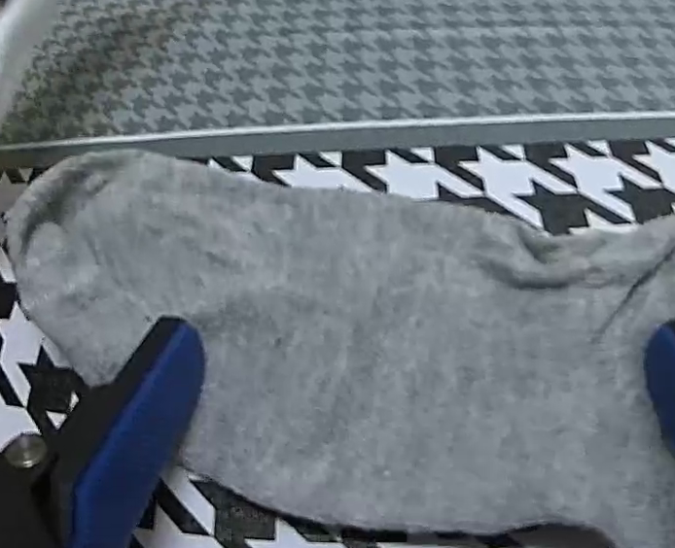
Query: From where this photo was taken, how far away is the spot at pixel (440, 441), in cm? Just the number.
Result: 10.6
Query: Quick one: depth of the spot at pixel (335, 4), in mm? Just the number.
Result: 192
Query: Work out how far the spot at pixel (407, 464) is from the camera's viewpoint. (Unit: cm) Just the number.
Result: 10.4
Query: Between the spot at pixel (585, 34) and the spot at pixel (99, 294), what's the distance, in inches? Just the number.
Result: 6.4
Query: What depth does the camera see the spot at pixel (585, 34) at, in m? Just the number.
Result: 0.170
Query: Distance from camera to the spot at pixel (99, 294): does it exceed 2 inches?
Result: yes
